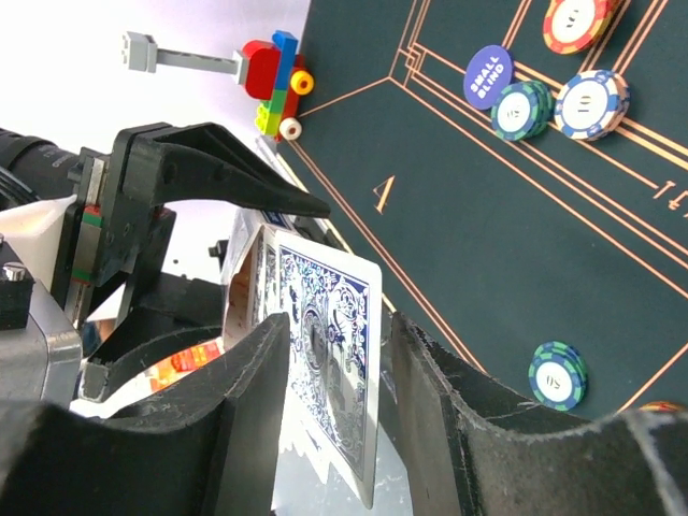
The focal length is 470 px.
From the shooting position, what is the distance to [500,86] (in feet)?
1.15

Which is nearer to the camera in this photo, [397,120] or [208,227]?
[397,120]

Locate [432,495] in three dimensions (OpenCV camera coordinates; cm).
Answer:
(1.5, 4.1, 8.1)

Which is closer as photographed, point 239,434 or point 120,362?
point 239,434

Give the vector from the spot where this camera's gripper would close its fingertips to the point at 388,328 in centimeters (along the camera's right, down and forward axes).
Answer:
(5.0, 4.7, 34.9)

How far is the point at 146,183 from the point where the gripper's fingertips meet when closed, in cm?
9.3

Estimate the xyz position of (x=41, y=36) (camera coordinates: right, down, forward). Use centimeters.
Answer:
(-36.2, -26.5, 55.3)

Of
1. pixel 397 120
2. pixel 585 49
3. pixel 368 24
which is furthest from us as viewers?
pixel 368 24

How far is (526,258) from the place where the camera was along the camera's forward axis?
1.138 feet

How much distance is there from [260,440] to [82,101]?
0.67 metres

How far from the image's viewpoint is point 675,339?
0.26 m

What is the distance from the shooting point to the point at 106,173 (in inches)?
6.57

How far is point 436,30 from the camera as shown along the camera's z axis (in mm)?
410

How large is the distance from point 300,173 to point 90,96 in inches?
11.61

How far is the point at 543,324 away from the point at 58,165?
1.030 feet

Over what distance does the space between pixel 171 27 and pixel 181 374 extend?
0.46 m

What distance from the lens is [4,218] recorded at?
0.505 feet

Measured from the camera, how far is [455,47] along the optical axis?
15.49 inches

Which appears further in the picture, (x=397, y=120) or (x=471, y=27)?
(x=397, y=120)

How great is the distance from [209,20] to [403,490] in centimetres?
62.4

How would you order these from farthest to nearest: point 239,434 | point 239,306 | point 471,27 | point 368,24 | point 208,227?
point 208,227 > point 368,24 > point 471,27 > point 239,306 > point 239,434

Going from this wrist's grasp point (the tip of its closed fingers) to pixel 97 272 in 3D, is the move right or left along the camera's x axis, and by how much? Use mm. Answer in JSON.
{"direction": "left", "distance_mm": 91}

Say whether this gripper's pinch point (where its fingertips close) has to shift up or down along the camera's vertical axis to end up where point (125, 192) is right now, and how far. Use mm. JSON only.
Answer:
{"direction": "up", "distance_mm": 52}

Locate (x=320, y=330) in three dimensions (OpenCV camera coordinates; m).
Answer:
(-0.008, 0.024, 0.156)

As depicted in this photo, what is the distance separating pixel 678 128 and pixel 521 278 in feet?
0.45

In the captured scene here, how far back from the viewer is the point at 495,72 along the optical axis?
356 mm

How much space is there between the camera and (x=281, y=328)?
125 mm
